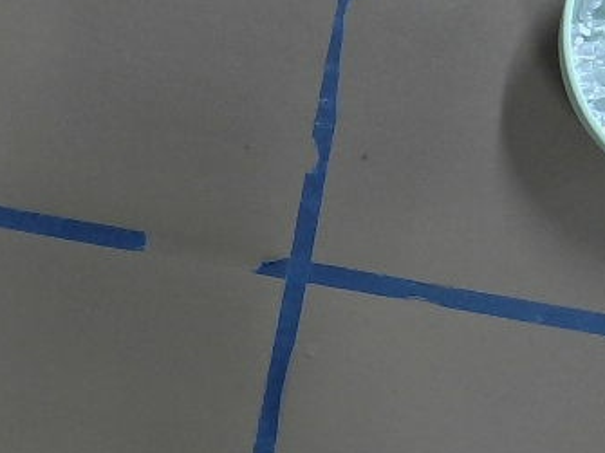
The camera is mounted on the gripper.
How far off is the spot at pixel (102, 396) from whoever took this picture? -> 39.0 cm.
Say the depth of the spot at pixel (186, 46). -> 38.9 cm.
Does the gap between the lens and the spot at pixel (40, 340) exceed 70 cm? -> No.
